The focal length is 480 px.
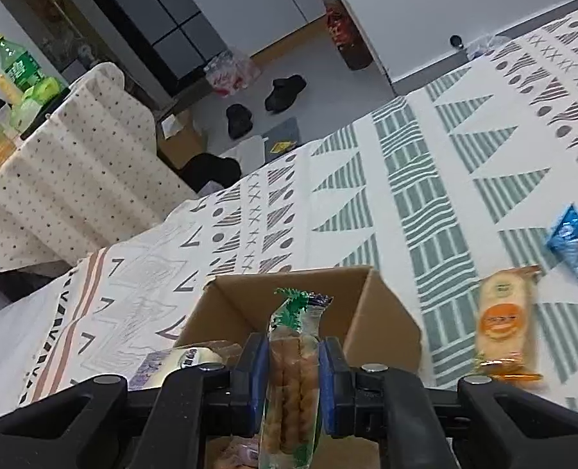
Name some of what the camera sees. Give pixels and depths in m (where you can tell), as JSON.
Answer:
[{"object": "cream cake packet", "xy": [170, 361]}, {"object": "orange-label packet", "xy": [507, 328], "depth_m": 0.287}]

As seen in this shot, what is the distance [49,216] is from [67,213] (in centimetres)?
4.1

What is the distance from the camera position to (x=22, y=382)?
69.1 cm

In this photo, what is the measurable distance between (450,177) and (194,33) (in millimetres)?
3087

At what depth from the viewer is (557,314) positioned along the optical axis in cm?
29.5

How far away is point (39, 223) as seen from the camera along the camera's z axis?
896mm

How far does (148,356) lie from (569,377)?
1.494 feet

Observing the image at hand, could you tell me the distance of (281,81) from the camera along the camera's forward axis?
207.1 cm

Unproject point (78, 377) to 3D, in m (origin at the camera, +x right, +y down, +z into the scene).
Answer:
(-0.304, 0.207, 0.624)

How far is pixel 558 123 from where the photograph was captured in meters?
0.415

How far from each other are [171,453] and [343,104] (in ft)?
6.037

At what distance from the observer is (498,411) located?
0.076 meters

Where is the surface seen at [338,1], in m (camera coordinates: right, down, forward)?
(0.201, -0.956, 1.795)

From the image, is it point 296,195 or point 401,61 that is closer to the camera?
point 296,195

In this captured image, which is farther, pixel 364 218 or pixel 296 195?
pixel 296 195

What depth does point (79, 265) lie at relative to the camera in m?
0.855

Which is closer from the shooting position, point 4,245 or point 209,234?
point 209,234

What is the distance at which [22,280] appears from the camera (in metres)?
1.439
